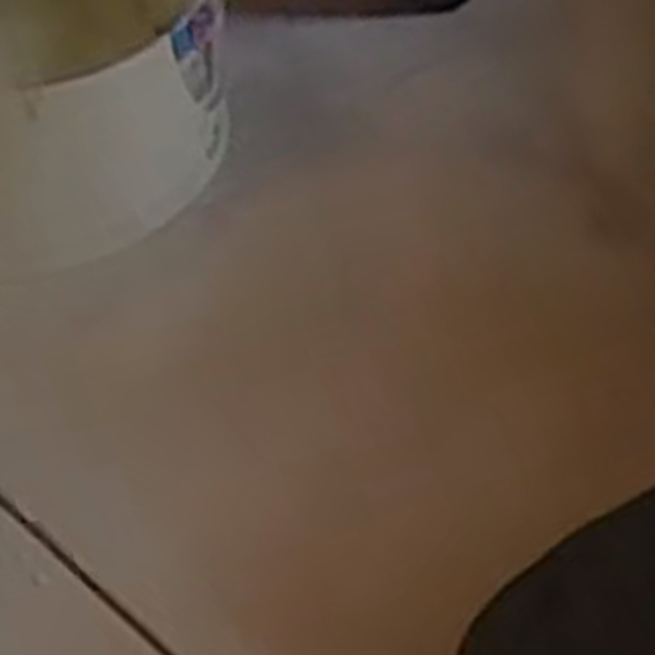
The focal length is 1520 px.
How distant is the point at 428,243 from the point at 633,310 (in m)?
0.073

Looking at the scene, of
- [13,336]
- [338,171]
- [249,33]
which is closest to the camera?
[13,336]

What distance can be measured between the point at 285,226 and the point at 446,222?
5.6 cm

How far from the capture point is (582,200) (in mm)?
553

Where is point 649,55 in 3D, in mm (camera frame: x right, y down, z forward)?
(134, -112, 649)

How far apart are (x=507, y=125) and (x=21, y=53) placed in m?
0.198

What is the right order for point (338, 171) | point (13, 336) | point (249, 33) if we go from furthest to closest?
point (249, 33), point (338, 171), point (13, 336)

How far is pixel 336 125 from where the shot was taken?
58.5 centimetres

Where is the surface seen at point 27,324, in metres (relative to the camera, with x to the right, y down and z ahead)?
(-0.095, -0.001, 0.480)

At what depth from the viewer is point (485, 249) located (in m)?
0.525

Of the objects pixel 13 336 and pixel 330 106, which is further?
pixel 330 106

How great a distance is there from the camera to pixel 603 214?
0.549 meters

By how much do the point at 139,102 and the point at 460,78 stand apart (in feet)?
0.540

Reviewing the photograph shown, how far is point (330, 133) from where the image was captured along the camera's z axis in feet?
1.912

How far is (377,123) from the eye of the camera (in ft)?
1.931

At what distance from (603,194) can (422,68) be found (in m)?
0.100

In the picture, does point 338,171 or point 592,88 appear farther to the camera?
point 592,88

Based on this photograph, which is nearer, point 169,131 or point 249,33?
point 169,131

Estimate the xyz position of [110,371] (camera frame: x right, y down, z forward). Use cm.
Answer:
(-6.7, 1.3, 46.8)

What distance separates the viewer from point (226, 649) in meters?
0.402

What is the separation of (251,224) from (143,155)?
45 millimetres

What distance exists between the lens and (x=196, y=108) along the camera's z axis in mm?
526

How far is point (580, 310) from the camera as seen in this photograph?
0.512 m
